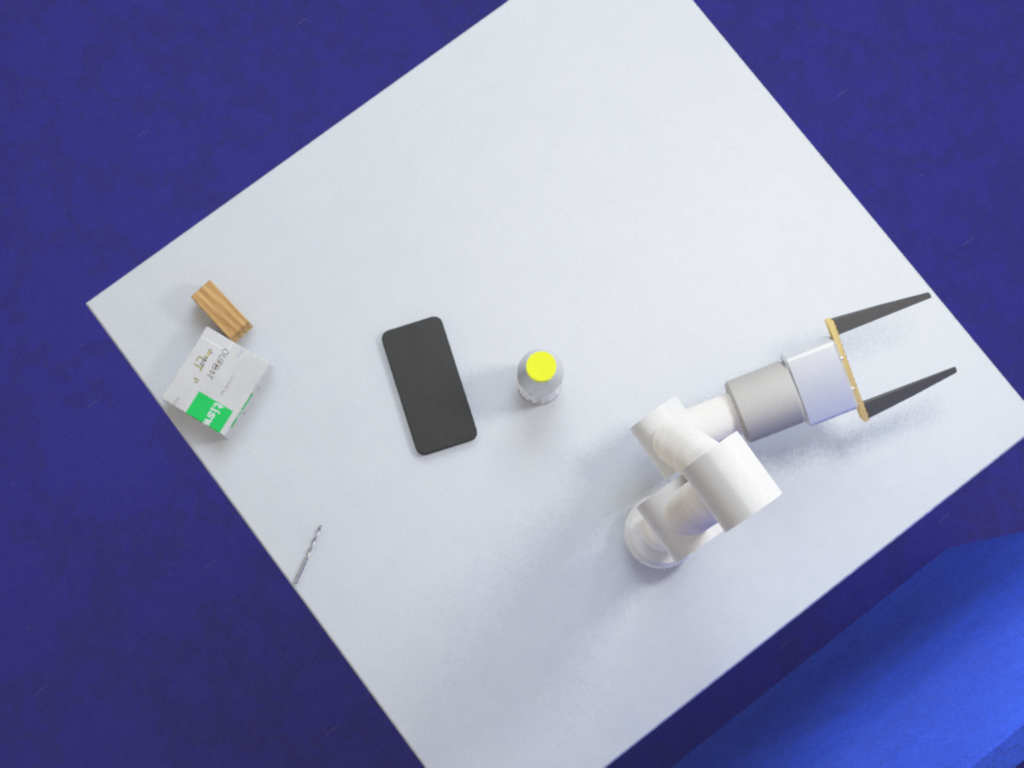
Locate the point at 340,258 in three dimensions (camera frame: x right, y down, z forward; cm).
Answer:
(-18.7, -13.7, 165.4)

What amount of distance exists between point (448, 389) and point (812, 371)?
0.383 m

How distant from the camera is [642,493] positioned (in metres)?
1.612

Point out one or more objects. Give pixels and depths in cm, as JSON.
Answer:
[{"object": "bottle", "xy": [540, 377], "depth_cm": 152.4}]

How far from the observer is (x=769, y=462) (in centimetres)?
161.8

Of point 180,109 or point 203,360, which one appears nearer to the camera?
point 203,360

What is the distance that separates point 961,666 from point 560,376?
487 millimetres

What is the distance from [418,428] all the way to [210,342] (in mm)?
238

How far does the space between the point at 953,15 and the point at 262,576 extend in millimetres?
1384

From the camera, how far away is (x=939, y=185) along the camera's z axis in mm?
2355

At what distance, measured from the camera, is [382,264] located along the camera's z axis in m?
1.653

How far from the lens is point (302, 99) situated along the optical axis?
237.5cm

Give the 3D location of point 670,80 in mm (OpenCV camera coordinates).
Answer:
(176, -337, 1689)

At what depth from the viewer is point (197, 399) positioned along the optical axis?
1.599 metres

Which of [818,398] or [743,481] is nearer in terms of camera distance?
[743,481]

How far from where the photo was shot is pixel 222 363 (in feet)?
5.268

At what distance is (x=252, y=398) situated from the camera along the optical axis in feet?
5.308
